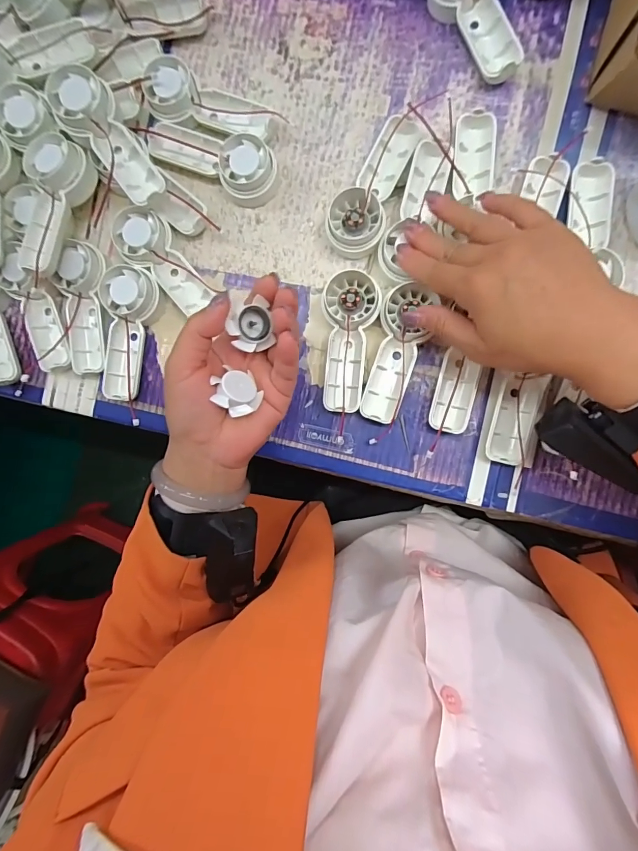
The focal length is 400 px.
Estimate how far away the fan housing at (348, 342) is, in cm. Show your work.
Endpoints: (351, 270), (351, 413)
Physical size ≈ 11.6 cm
Apparent size = 413 - 270 = 143 px
Depth = focal length × physical size / apparent size = 400 × 11.6 / 143 = 32.4 cm
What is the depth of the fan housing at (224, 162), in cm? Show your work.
Endpoints: (155, 123), (276, 190)
Physical size ≈ 11.5 cm
Apparent size = √((276 - 155)² + (190 - 123)²) = 138 px
Depth = focal length × physical size / apparent size = 400 × 11.5 / 138 = 33.3 cm
